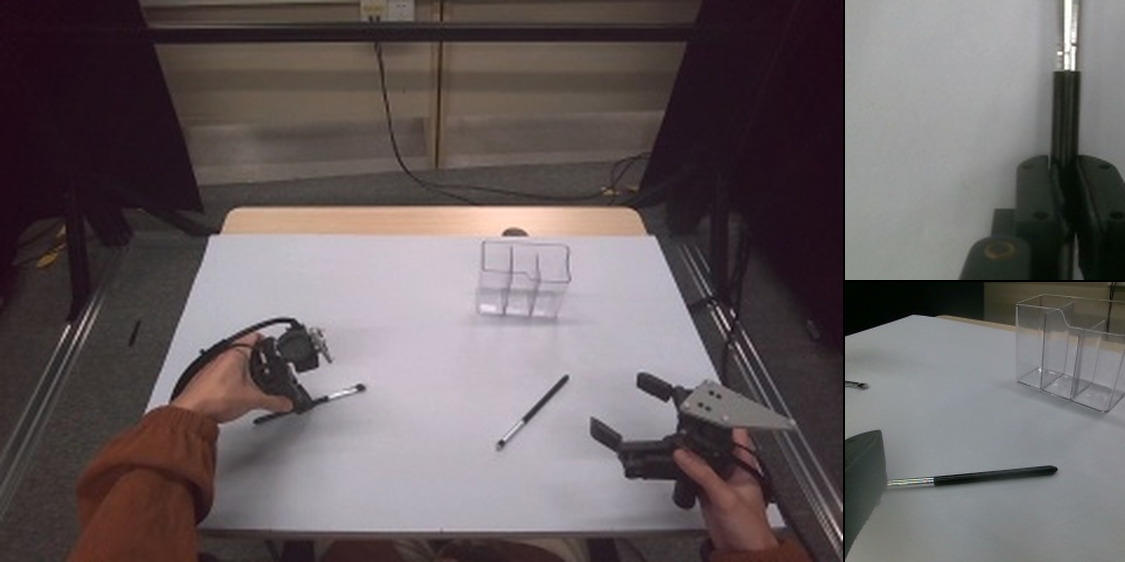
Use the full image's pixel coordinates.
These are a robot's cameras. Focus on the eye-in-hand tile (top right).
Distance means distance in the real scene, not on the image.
distance between point (1107, 211) and point (1120, 98) = 0.04 meters
distance between the brush at (1065, 84) and point (1058, 195) = 0.03 meters
distance between point (1077, 261) and point (958, 41) = 0.06 meters
distance between point (951, 232) and point (1052, 57) = 0.06 meters
point (1077, 261) depth (from camera) = 0.09 meters
